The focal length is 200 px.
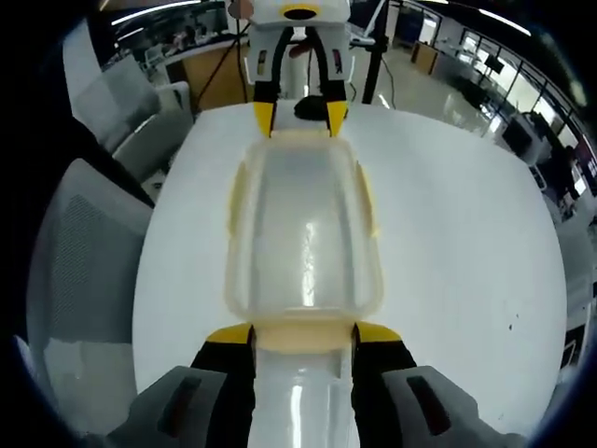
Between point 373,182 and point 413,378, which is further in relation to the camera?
point 373,182

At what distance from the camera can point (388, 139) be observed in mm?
314

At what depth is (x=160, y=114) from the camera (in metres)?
0.845

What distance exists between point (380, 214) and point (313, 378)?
0.703 ft

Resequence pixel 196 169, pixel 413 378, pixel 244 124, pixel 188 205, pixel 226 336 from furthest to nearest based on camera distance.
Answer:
1. pixel 244 124
2. pixel 196 169
3. pixel 188 205
4. pixel 226 336
5. pixel 413 378

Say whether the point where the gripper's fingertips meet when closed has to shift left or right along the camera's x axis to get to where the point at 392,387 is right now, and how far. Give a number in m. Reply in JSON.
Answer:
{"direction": "right", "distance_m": 0.019}

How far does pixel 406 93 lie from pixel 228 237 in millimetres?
2993

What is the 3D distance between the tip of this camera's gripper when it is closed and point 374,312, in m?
0.096

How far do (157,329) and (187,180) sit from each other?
226 mm

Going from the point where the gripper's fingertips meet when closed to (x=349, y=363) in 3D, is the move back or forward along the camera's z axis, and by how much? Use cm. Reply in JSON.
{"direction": "forward", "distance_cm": 4.4}

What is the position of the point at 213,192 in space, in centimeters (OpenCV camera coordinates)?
(-12.7, -5.4, 25.9)

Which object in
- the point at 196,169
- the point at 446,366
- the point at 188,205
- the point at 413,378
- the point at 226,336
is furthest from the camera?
the point at 196,169

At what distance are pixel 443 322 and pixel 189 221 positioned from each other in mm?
361

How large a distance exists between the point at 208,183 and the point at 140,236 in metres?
0.141

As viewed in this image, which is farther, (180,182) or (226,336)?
(180,182)

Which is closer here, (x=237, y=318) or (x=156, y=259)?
(x=237, y=318)

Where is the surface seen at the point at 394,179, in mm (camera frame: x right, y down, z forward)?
(141, -78, 272)

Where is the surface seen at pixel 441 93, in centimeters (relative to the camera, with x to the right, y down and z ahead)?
(252.2, -246.9, 223.0)

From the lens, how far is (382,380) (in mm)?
52

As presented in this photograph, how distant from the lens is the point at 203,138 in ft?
1.033

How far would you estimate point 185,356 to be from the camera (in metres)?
0.168

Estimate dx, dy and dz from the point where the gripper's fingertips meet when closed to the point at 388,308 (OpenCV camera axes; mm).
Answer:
(86, 32, 68)

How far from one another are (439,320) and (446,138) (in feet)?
1.323

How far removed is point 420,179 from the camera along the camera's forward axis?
275 mm

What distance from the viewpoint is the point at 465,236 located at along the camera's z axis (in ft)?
0.762

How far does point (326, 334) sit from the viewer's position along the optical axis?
110 mm

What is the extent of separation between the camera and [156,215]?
0.244 m
